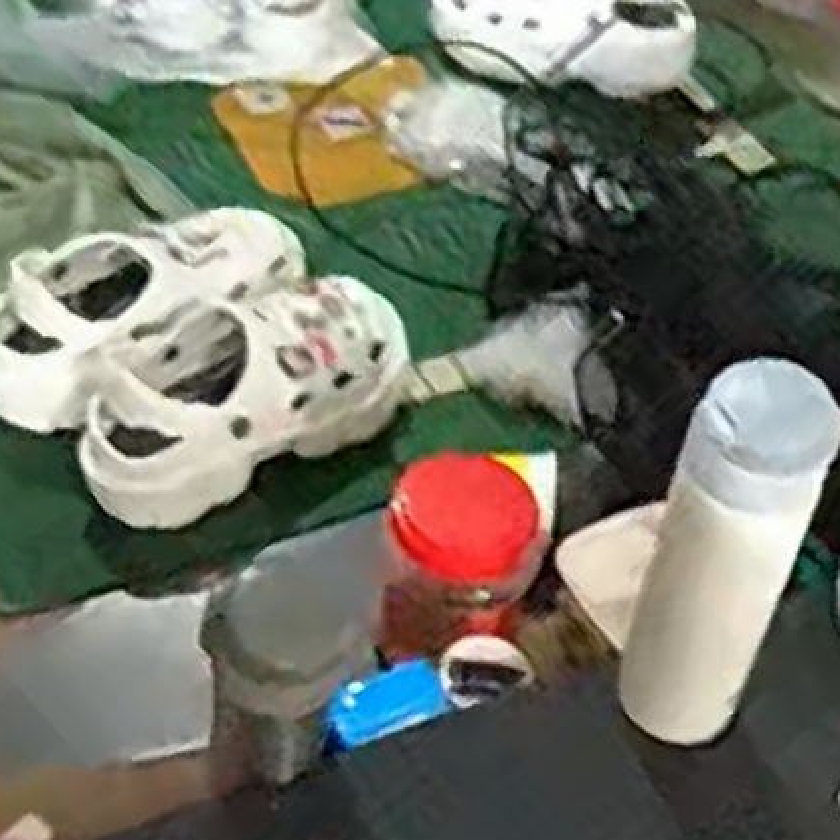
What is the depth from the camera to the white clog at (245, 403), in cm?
99.7
